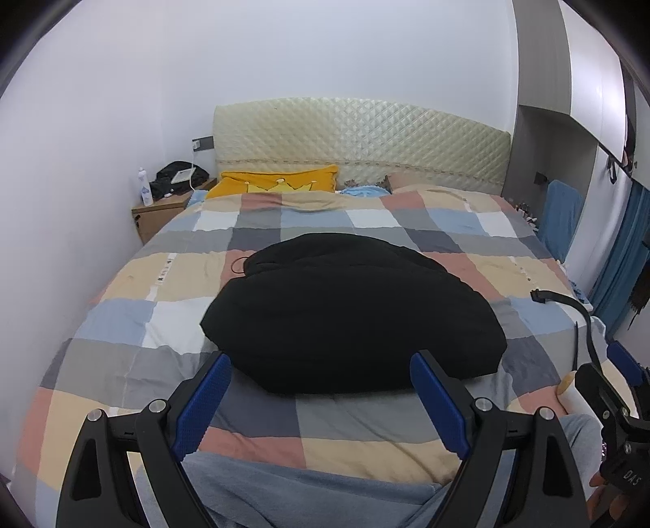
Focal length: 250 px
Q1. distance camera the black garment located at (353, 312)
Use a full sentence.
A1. The black garment located at (353, 312) lies at roughly 0.351 meters from the camera.

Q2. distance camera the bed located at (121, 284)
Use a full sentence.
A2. The bed located at (121, 284) lies at roughly 0.602 meters from the camera.

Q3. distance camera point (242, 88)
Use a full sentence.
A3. Point (242, 88) lies at roughly 1.046 meters from the camera.

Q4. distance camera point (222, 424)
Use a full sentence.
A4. Point (222, 424) lies at roughly 0.334 meters from the camera.

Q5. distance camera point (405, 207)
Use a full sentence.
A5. Point (405, 207) lies at roughly 1.005 meters from the camera.

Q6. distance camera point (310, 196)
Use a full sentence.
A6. Point (310, 196) lies at roughly 1.012 meters from the camera.

